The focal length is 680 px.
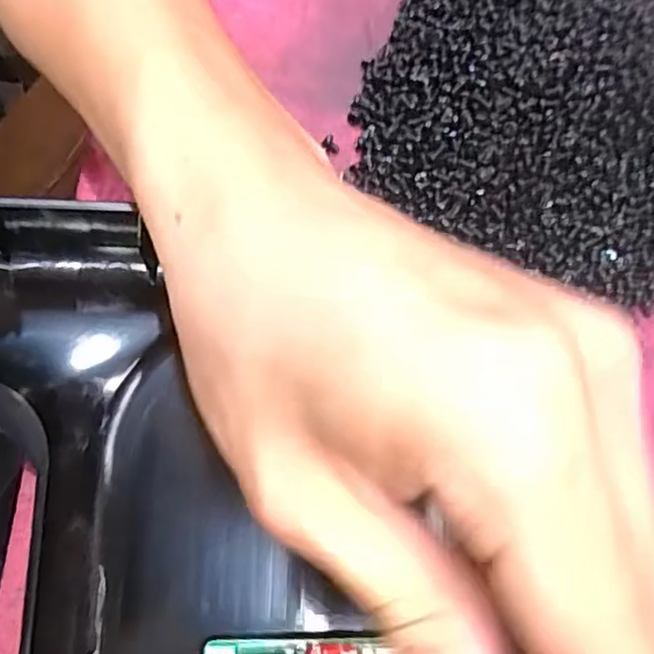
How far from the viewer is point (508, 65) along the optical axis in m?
0.230

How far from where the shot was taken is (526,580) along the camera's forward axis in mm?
95

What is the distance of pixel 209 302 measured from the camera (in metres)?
0.126

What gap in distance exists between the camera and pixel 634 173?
0.767 ft

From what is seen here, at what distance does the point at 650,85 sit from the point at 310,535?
0.633 ft

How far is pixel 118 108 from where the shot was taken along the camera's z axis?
6.00 inches

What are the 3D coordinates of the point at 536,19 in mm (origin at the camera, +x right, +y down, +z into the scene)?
(70, -105, 236)

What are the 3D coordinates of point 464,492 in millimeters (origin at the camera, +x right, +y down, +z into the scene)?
(18, 22, 95)

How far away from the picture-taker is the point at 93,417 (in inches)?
8.10

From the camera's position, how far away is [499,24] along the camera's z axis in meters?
0.237

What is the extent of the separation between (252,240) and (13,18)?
14.4cm

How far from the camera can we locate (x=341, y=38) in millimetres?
246

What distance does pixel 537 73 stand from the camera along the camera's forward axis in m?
0.227

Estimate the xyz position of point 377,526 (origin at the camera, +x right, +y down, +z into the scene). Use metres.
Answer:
(0.008, 0.034, 0.119)
